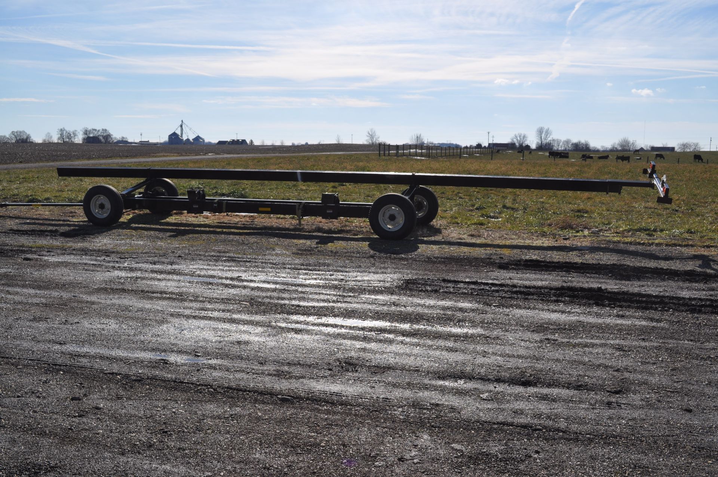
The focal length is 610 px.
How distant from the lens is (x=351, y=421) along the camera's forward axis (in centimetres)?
415

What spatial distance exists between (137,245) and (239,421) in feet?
23.0

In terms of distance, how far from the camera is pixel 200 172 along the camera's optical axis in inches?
522

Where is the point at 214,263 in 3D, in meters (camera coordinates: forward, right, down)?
(8.92, -2.12, 0.37)

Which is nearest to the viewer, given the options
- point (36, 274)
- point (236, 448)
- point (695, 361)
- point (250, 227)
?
point (236, 448)

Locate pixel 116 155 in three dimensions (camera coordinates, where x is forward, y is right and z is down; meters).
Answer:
(66.81, -26.67, -9.12)

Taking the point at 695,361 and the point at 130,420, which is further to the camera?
the point at 695,361

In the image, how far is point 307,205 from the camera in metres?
12.2

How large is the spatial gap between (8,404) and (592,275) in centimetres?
697

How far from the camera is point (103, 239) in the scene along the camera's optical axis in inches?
432

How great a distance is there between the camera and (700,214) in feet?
54.4

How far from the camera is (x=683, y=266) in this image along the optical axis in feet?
28.8

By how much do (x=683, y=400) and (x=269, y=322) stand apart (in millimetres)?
3740

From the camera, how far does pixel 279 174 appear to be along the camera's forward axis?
12.6 m

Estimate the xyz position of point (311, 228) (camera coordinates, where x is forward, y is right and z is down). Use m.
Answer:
(12.43, -0.97, -0.20)

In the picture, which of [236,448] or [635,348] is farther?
[635,348]

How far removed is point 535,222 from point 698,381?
9720 millimetres

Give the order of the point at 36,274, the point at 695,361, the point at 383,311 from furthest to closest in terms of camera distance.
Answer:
the point at 36,274
the point at 383,311
the point at 695,361

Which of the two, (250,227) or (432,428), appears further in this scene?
(250,227)

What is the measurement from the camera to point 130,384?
472 cm

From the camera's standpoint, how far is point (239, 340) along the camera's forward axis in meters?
5.66

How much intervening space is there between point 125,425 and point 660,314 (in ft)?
17.6

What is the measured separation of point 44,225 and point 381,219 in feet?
22.6
